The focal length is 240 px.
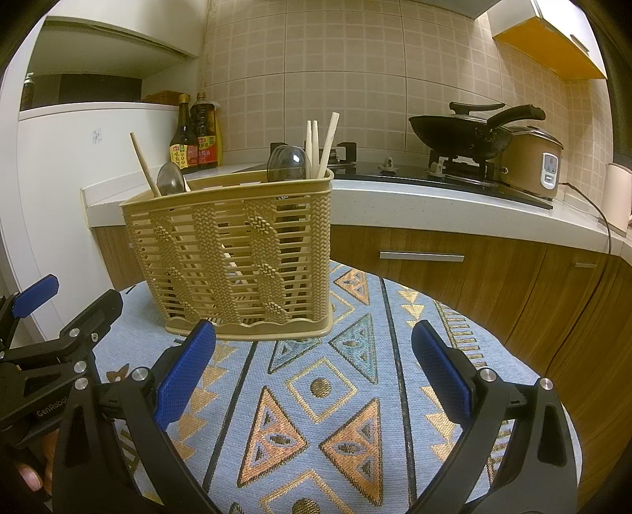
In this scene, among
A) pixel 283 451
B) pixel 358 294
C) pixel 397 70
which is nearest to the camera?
pixel 283 451

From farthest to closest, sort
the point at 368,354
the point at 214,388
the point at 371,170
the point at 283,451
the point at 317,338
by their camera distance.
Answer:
1. the point at 371,170
2. the point at 317,338
3. the point at 368,354
4. the point at 214,388
5. the point at 283,451

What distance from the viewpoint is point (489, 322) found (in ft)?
1.336

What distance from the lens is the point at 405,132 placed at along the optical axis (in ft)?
2.489

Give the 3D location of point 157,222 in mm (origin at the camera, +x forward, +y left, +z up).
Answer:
(163, 126, 28)

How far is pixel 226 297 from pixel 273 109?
0.818 m

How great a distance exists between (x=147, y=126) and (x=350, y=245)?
69.0 cm

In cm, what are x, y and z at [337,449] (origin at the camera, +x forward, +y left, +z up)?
(12.5, -1.5, -12.8)

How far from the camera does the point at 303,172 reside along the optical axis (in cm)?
20.1

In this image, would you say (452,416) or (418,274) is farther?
(418,274)

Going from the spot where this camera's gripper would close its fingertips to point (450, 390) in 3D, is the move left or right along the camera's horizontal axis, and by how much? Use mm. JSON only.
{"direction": "right", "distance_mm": 45}

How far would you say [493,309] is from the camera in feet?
1.284

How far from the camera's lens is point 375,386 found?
0.170 meters

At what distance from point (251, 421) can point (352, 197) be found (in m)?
0.276

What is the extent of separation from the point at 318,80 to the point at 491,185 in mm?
668

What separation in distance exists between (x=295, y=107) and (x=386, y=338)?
836mm

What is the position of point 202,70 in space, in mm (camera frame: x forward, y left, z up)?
(693, 460, 762)

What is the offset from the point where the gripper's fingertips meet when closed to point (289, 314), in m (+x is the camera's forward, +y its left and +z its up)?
(0.082, 0.024, -0.014)

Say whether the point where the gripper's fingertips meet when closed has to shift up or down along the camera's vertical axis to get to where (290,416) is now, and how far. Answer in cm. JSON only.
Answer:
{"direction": "down", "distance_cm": 7.9}

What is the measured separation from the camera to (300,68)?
2.263 ft

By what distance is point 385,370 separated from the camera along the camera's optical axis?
0.183 m

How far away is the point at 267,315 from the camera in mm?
209

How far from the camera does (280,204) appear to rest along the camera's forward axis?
0.162 meters

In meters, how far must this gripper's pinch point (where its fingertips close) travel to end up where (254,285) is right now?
0.082

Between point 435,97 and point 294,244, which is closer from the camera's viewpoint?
point 294,244

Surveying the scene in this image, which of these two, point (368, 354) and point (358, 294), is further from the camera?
point (358, 294)

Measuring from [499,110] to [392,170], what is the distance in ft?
2.536
